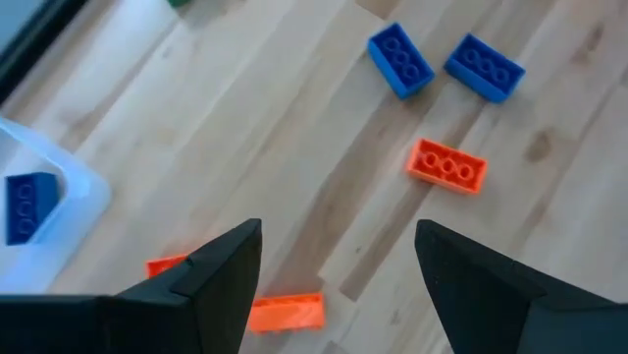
Question: Planning a pinch grasp: is the orange block near (439,163) narrower than the 2 cm finger gap? Return a boolean.
Answer: false

Question: Not the length, the width: how wide is the blue block near (402,64) in cm? Just the number.
Answer: 4

Question: What's the z-distance of the orange block near (439,163) from the camera in cm? Just the number.
Answer: 29

Question: real length of the blue block near (402,64) in cm? Just the number.
Answer: 7

